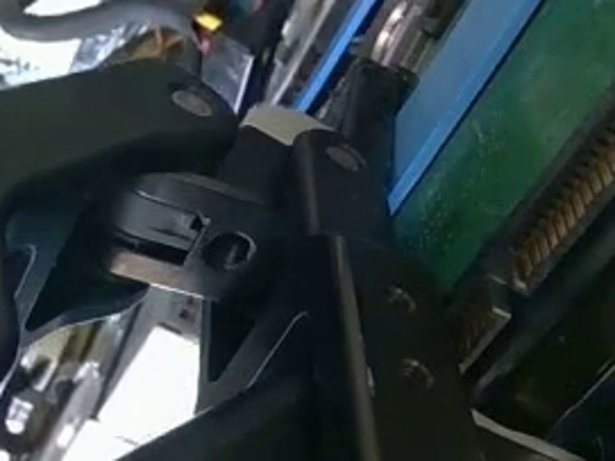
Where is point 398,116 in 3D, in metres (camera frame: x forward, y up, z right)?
(0.146, 0.019, 0.015)

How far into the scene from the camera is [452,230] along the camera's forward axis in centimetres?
11.7

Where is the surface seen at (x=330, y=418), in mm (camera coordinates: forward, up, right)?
(81, -17, 2)

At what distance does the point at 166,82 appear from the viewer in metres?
0.115

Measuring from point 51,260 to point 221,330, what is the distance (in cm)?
2.2

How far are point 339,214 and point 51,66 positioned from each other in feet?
0.960

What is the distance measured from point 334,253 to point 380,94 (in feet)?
0.210

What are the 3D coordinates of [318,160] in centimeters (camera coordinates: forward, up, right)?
(11.5, 0.9, 0.2)

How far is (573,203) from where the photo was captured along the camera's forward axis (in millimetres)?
100

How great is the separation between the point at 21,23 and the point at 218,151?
90 mm

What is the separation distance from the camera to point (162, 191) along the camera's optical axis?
105mm

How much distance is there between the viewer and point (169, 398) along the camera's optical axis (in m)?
0.268

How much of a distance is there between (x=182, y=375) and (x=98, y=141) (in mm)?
171

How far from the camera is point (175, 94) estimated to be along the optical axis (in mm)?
114

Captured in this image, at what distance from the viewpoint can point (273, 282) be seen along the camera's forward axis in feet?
0.372

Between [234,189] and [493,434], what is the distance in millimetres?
41

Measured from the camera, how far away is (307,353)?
91 mm

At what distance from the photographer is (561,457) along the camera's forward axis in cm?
9.8
